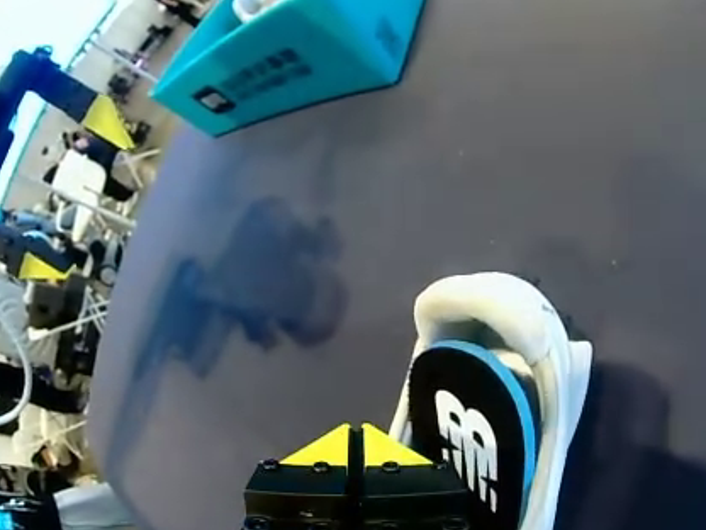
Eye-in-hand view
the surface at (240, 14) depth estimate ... 18.6in
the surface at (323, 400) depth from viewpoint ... 10.4in
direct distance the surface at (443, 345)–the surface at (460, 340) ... 0.3in
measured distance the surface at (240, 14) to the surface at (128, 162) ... 133.0in
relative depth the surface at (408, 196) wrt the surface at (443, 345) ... 6.6in
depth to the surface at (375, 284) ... 10.8in
